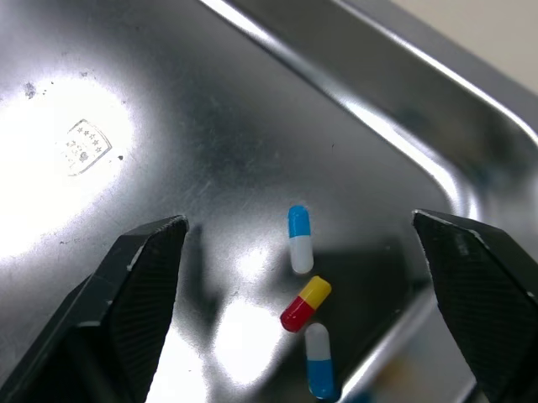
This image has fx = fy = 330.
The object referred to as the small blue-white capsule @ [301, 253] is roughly 0.9 inches long.
